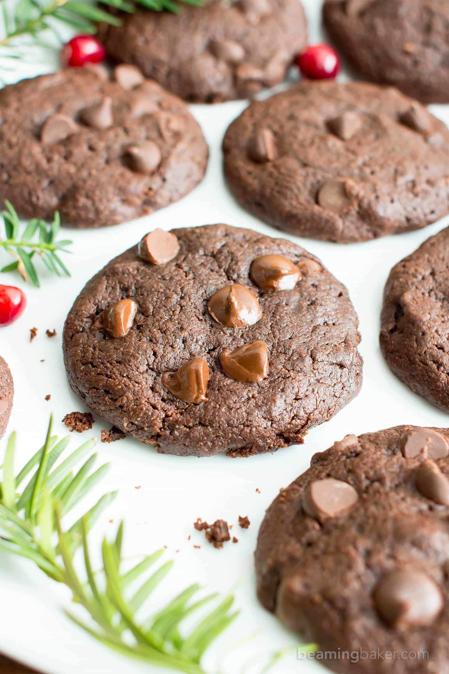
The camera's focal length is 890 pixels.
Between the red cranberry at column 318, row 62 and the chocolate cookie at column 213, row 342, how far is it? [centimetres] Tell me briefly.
10.6 centimeters or so.
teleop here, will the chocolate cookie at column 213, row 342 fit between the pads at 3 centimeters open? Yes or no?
No
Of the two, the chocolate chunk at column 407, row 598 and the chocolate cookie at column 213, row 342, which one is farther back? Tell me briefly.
The chocolate cookie is the farther one.
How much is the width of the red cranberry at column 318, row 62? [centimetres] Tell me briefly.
Roughly 1.3 centimeters.
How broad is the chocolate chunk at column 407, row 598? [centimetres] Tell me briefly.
About 1.1 centimeters.
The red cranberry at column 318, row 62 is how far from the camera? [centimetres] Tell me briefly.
It's roughly 26.2 centimeters from the lens.
